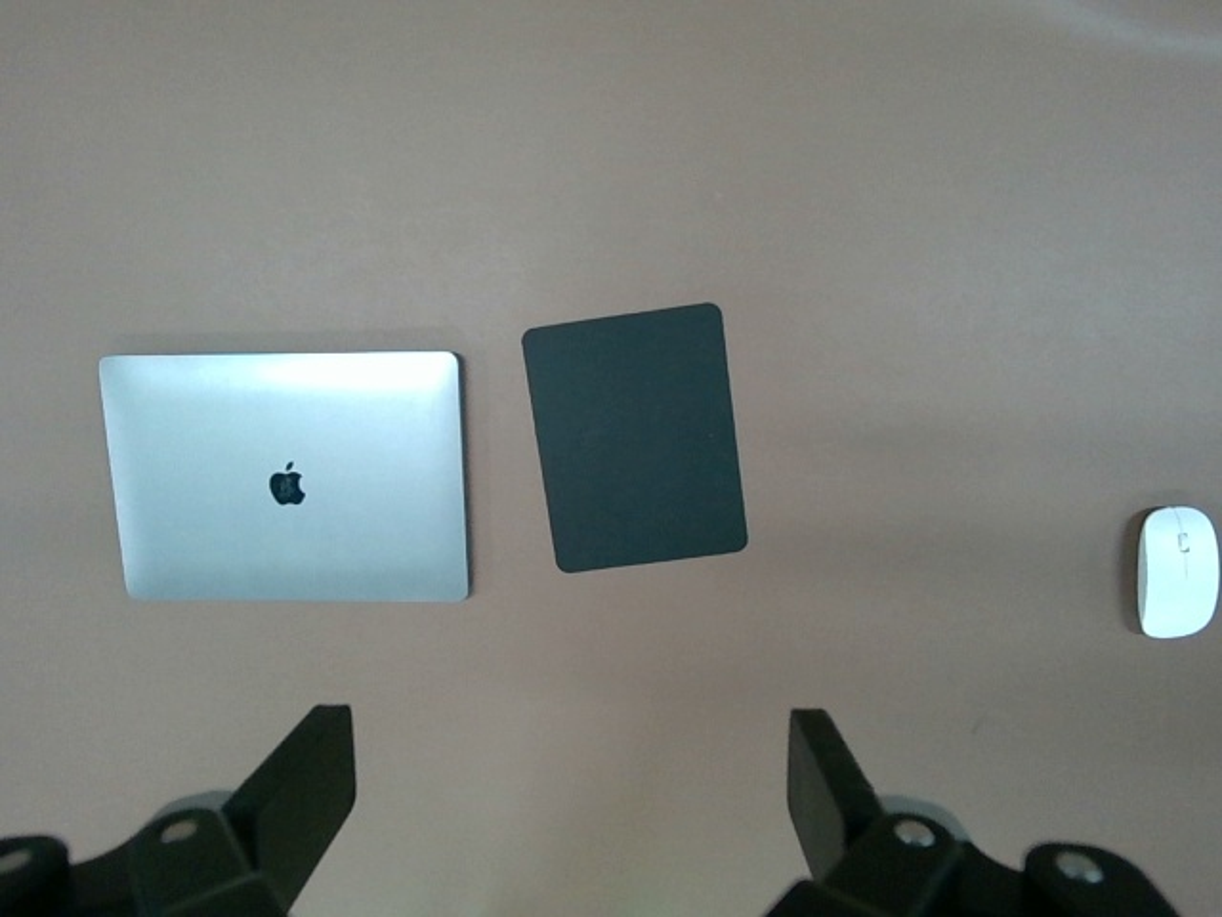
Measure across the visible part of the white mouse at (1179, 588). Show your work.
Real size ≈ 10.8 cm
Opposite edges: (1179, 507), (1179, 635)
Size in the image = 635 - 507 = 128 px
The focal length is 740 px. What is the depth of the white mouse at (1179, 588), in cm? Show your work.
Distance = focal length × real size / size in the image = 740 × 10.8 / 128 = 62.4 cm
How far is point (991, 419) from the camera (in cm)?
60.8
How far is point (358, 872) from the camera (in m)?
0.69
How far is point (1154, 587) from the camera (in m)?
0.60
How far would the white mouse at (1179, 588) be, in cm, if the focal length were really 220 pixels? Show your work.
Distance = focal length × real size / size in the image = 220 × 10.8 / 128 = 18.6 cm
